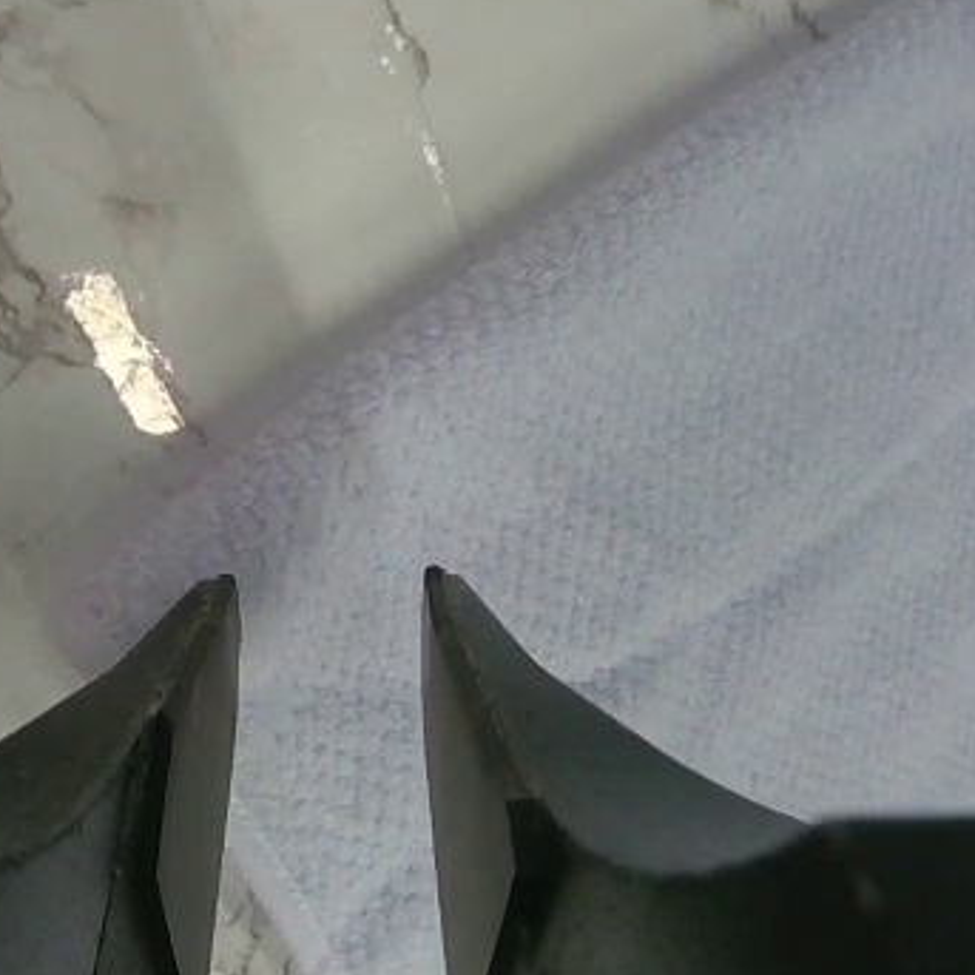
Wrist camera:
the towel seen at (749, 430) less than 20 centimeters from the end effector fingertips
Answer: yes
